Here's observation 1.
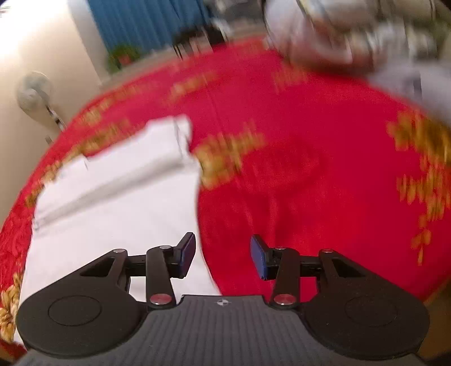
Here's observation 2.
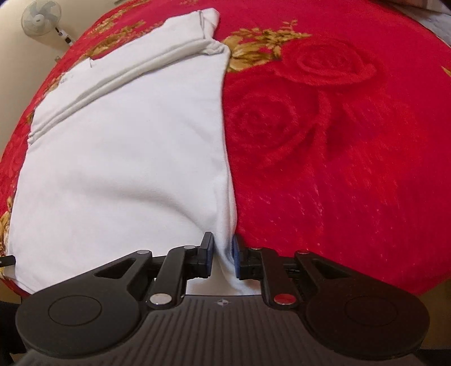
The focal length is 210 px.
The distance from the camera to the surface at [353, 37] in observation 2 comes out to 22.6 cm.
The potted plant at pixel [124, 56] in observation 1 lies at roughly 183.6 cm from the camera.
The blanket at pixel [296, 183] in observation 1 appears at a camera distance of 29.5 cm.
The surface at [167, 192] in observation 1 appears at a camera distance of 34.5 cm.
